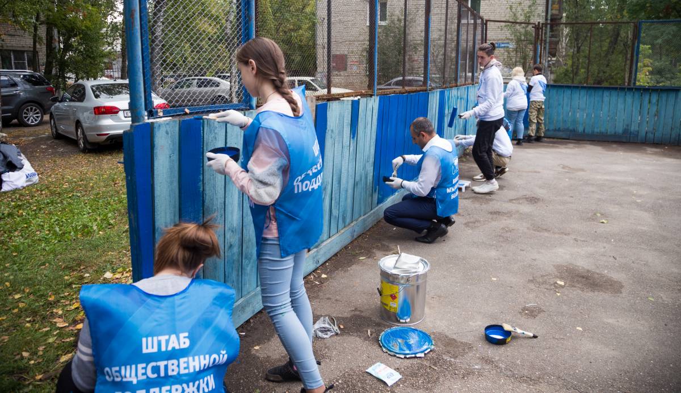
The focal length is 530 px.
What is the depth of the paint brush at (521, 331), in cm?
371.1
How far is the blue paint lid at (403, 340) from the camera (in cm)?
363.9
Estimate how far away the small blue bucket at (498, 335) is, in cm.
367.2
